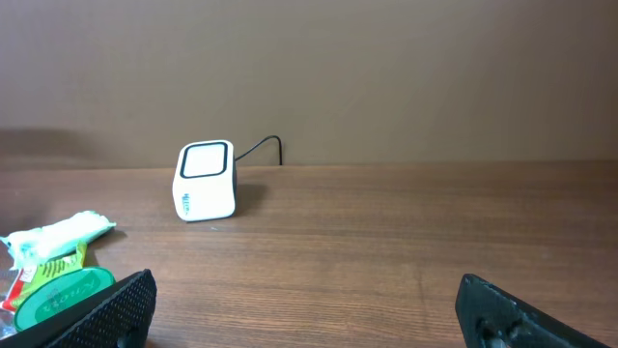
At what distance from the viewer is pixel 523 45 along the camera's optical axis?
499mm

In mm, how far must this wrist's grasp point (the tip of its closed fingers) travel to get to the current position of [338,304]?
247

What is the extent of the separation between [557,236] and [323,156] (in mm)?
388

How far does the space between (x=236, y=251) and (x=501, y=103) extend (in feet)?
1.662

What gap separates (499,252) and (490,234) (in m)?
0.035

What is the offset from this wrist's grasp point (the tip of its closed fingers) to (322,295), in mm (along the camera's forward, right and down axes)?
(237, 17, 95)

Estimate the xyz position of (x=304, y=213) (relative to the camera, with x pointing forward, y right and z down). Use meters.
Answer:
(0.479, -0.002, 0.061)

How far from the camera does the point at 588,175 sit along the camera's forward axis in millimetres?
523

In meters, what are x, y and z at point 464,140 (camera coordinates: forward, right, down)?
(0.583, 0.297, -0.060)

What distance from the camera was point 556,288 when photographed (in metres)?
0.319

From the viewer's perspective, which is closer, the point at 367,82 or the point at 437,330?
the point at 437,330

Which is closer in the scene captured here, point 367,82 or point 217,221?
point 217,221

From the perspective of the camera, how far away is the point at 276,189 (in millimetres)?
551

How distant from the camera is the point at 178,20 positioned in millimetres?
540

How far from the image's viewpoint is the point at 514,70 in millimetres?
517

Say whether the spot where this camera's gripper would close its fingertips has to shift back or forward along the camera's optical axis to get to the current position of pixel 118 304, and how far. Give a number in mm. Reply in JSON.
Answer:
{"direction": "back", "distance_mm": 18}

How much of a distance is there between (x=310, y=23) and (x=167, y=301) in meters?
0.455

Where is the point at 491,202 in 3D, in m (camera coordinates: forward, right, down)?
(0.471, 0.281, 0.045)

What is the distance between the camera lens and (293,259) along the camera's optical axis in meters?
0.385

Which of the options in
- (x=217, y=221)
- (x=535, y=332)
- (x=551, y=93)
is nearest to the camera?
(x=535, y=332)

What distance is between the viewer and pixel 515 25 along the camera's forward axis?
0.488 metres

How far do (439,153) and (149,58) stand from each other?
575 mm

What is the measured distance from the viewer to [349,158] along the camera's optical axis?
0.625 metres

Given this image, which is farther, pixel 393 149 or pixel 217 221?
pixel 393 149

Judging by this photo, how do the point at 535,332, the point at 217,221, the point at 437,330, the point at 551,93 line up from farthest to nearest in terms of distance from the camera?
the point at 551,93, the point at 217,221, the point at 437,330, the point at 535,332

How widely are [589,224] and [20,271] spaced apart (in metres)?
0.708

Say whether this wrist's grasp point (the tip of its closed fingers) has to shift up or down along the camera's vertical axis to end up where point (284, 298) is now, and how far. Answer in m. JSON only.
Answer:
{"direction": "down", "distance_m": 0.098}
